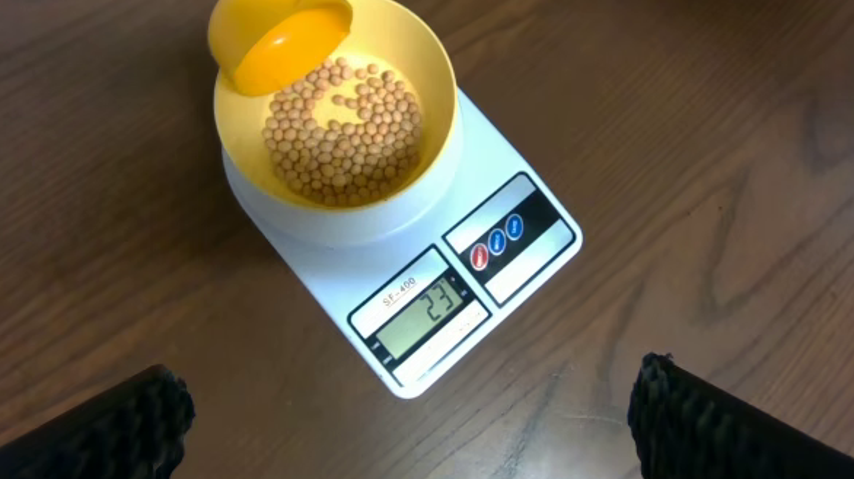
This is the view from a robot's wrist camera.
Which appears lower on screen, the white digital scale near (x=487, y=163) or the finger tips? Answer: the finger tips
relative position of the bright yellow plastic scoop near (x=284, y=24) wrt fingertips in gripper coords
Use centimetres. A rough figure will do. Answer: left: 5, up: 6 and forward: 15
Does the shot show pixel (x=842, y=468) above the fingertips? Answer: no
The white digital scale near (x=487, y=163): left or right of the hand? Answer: right
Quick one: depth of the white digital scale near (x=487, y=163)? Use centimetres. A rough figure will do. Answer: 30
